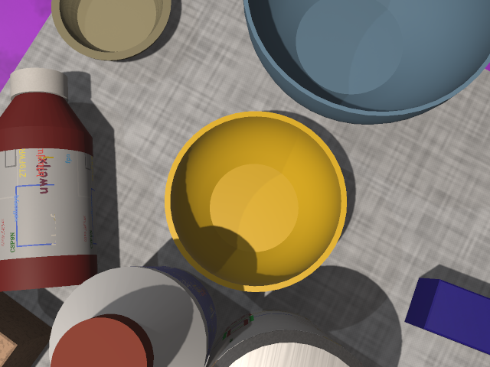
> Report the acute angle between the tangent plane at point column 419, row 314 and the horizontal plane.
~90°.
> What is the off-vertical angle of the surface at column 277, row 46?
~39°.
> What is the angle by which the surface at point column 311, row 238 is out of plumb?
~33°.
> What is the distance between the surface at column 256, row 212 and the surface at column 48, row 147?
~119mm.
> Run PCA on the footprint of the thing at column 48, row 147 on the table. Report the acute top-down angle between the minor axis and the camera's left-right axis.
~6°.
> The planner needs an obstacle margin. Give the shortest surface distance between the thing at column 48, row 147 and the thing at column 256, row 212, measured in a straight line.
~41mm.
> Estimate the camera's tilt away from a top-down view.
~9°.
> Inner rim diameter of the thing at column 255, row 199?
~88mm.
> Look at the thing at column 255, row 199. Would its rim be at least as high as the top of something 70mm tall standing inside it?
No.
